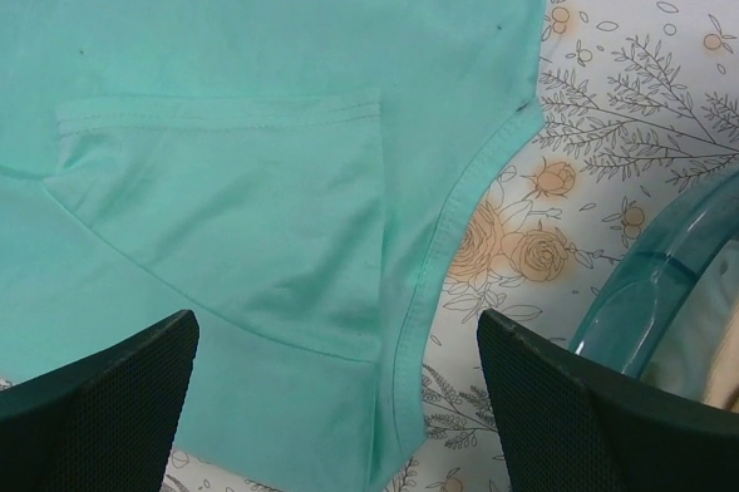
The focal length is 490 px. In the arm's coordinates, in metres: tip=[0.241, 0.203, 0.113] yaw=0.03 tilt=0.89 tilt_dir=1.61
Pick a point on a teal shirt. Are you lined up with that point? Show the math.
Teal shirt: at (252, 153)
Where the gripper would land if lowered straight down: (341, 300)
Error right in the image ≈ -0.045 m
Error up in the image ≈ 0.074 m
Image right, in the arm's axes = (cos(yaw), sin(yaw)) = (cos(0.03), sin(0.03)) = (1.000, 0.030)
Image up, in the arm's axes = (-sin(yaw), cos(yaw)) = (-0.030, 1.000)
Move = error right · image right + error up · image up = -0.045 · (1.000, 0.030) + 0.074 · (-0.030, 1.000) = (-0.047, 0.073) m
New position = tip + move = (0.241, 0.203) + (-0.047, 0.073) = (0.194, 0.276) m
Distance to move = √((-0.047)² + 0.073²) = 0.087 m
Lined up (within 0.02 m)? 0.087 ≥ 0.02, so no
